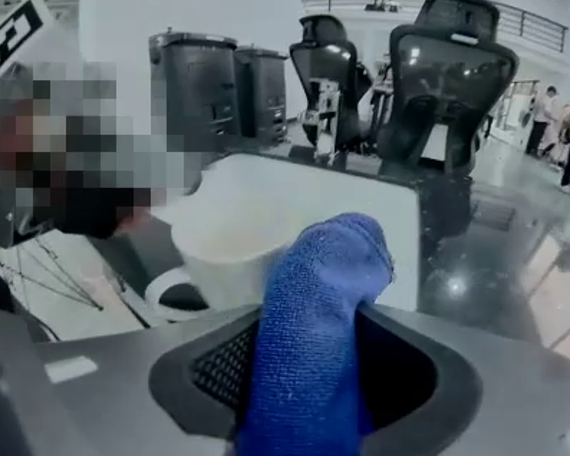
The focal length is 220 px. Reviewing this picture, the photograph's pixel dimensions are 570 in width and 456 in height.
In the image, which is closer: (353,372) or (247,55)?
(353,372)

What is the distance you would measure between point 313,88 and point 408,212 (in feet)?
4.02

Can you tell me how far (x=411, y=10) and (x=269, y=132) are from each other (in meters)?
4.87

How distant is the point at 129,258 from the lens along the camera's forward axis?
0.698 ft

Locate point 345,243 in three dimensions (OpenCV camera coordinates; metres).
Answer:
(0.029, 0.008, 0.103)

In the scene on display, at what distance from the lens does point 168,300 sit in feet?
0.59

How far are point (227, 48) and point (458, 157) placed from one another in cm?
148.9

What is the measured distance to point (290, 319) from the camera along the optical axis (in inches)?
3.40

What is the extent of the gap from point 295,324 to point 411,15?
6090 millimetres

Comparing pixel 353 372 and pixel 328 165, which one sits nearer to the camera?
pixel 353 372

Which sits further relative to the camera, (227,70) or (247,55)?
(247,55)

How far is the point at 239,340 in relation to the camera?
0.09 m

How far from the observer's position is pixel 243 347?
0.290 feet

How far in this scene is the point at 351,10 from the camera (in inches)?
133.94

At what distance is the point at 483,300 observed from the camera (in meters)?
0.15

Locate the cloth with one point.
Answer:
[307,367]

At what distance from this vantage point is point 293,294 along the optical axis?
0.09 metres

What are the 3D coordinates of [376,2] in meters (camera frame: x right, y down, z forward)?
(1.931, -5.162, 3.062)
